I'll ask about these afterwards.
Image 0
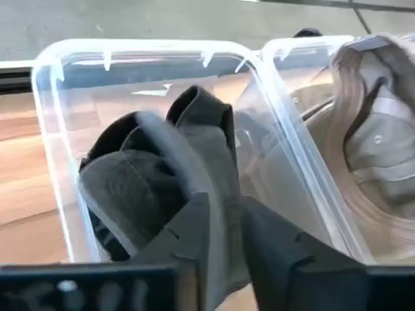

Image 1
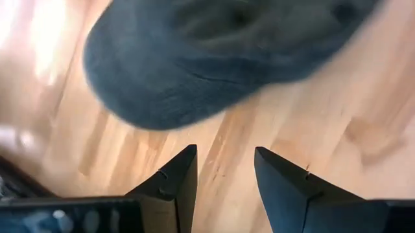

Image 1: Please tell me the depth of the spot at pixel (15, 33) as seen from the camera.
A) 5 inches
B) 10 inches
B) 10 inches

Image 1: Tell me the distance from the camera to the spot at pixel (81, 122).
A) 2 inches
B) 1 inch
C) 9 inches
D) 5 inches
C) 9 inches

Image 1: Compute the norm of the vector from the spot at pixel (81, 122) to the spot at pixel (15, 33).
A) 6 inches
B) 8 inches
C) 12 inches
A) 6 inches

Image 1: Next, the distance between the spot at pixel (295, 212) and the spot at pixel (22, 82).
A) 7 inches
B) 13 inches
B) 13 inches

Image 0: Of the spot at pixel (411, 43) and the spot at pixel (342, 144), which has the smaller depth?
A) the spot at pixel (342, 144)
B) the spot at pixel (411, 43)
B) the spot at pixel (411, 43)

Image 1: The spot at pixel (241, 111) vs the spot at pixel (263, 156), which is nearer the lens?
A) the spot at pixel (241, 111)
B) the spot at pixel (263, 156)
B) the spot at pixel (263, 156)

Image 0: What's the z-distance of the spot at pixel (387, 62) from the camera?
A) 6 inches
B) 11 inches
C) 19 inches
B) 11 inches

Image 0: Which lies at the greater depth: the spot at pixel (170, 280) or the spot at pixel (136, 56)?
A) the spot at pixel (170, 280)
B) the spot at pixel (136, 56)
B) the spot at pixel (136, 56)

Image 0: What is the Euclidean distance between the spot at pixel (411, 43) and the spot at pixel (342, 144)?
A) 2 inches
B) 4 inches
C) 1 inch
B) 4 inches

